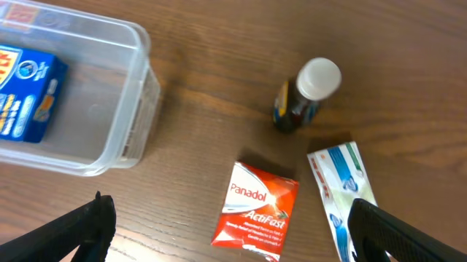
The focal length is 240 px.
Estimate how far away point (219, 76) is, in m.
0.30
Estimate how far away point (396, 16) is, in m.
0.33
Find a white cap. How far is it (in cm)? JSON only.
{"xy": [306, 94], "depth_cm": 19.5}
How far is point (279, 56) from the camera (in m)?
0.31
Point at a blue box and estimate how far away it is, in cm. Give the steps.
Position in the image: (26, 92)
Edges: (34, 50), (34, 142)
Size in pixels = 142 − 50 = 92 px
Actual size ≈ 10.1 cm
Distance from the camera = focal length × actual size / size in pixels = 240 × 10.1 / 92 = 26.3 cm
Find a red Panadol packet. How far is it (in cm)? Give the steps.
Position in the image: (257, 211)
Edges: (224, 203), (288, 221)
Size in pixels = √((288 − 224)² + (221 − 203)²) = 66 px
Actual size ≈ 6.7 cm
Distance from the camera = focal length × actual size / size in pixels = 240 × 6.7 / 66 = 24.4 cm
